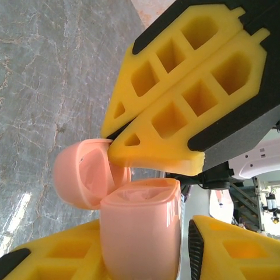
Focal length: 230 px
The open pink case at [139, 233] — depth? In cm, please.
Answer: About 5.7 centimeters
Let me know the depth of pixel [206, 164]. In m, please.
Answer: About 0.080 meters
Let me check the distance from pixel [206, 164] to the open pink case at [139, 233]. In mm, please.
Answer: About 36 millimeters
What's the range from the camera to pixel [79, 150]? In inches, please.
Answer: About 2.7 inches
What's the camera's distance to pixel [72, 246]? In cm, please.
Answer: About 6.9 centimeters
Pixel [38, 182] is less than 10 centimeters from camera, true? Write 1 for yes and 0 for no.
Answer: 0
